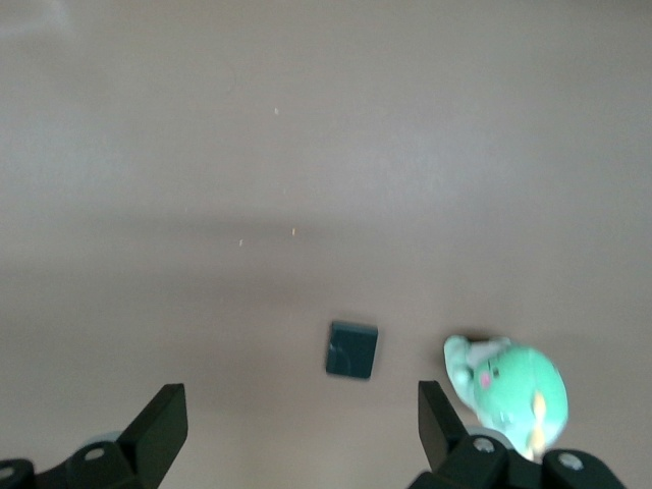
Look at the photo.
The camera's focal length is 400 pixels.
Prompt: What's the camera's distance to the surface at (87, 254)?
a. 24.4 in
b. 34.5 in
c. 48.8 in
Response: a.

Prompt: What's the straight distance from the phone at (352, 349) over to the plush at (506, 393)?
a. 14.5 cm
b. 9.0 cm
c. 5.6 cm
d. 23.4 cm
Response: d.

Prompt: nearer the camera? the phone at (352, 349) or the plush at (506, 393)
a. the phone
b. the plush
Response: b.

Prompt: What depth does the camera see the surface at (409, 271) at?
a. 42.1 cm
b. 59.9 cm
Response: b.

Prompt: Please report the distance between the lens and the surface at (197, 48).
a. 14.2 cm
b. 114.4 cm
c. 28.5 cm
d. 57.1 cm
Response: d.

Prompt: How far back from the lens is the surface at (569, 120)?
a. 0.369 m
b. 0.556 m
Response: b.

